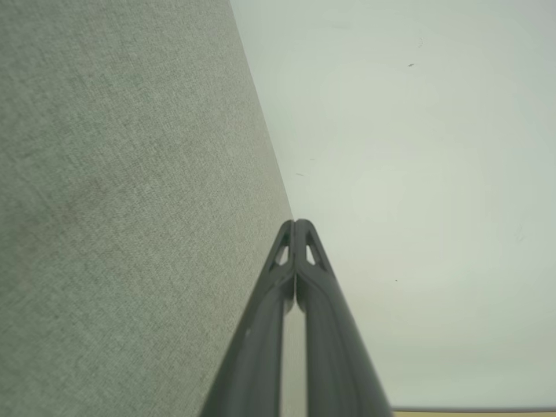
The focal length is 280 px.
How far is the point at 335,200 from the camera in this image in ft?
1.90

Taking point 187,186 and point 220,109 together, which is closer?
point 187,186

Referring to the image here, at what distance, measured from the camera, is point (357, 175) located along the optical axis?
0.54 m

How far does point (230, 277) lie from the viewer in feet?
0.88

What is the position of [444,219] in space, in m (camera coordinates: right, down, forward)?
(0.330, 0.021, 0.537)

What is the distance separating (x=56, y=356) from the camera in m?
0.13

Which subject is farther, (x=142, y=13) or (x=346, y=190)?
(x=346, y=190)

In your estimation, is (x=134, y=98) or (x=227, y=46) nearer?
(x=134, y=98)

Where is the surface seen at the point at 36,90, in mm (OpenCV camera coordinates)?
(-111, -55, 132)

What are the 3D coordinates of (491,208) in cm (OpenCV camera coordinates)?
(40.6, 0.0, 50.6)

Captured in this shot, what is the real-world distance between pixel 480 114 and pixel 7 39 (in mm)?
559

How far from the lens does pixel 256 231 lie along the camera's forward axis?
0.35 metres

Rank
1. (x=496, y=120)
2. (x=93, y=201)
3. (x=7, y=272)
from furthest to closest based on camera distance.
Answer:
(x=496, y=120) → (x=93, y=201) → (x=7, y=272)

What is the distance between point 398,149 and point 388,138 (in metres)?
0.03

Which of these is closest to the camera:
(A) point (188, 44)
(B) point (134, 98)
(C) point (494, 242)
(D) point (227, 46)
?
(B) point (134, 98)

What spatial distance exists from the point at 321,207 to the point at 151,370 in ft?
1.51

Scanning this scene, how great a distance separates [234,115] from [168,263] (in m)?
0.22

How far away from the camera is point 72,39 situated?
0.495 feet

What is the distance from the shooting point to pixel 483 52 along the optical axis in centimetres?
40.6

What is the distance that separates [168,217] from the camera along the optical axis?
7.92 inches

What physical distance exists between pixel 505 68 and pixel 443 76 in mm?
86

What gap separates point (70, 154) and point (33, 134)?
0.02 meters

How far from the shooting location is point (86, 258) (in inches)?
5.67
